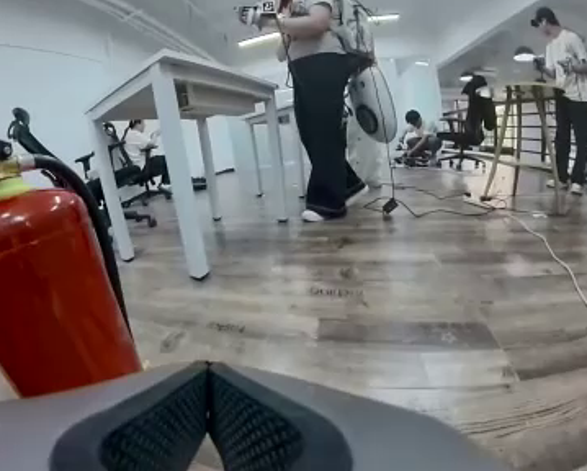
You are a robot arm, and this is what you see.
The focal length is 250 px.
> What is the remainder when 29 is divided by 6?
The remainder when 29 is divided by 6 is 5.
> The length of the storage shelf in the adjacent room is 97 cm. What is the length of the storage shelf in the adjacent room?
The storage shelf in the adjacent room is 97 cm long.
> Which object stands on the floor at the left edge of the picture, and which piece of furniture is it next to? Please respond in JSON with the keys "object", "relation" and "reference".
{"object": "red fire extinguisher", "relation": "next to", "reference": "white table"}
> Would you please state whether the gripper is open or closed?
The gripper appears to be closed, as its two fingers meet at their tips.
> Going by depth from the camera, is the white table near (x=174, y=94) the nearer one relative to the person near (x=318, y=74)? Yes or no?
yes
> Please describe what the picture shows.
The picture shows a bright indoor workspace with a wood-patterned floor, where several people are standing or sitting among tables, office chairs and cables, with a red cylinder with a black hose in the left foreground.
> How far away from the viewer does the surface at (x=201, y=270) sit? Roughly is fine.
approx. 821 millimetres
> Distance of the surface at (x=134, y=98) from camera < 600 millimetres? Yes or no?
no
> What depth would a depth sensor at the camera report for the surface at (x=100, y=31)? Roughly is fine.
approx. 2115 millimetres
